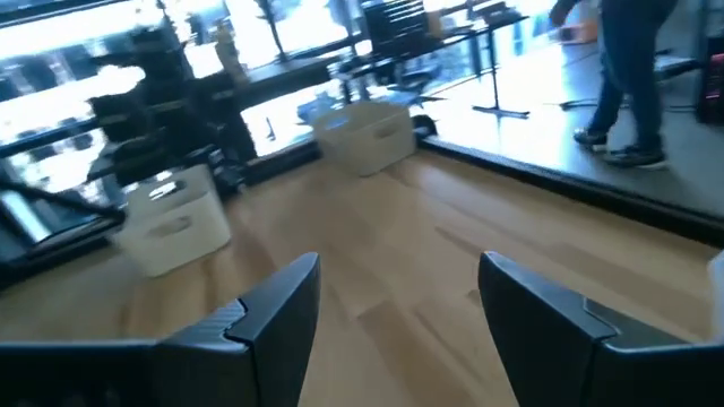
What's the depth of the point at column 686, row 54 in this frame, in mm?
Close to 3235mm.
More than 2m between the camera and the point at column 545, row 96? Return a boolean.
true
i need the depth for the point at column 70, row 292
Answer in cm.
About 53.1cm from the camera.
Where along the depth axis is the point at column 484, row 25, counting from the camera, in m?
Close to 2.893m.
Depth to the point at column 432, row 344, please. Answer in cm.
It's about 29.4cm away.
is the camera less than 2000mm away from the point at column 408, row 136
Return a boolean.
true
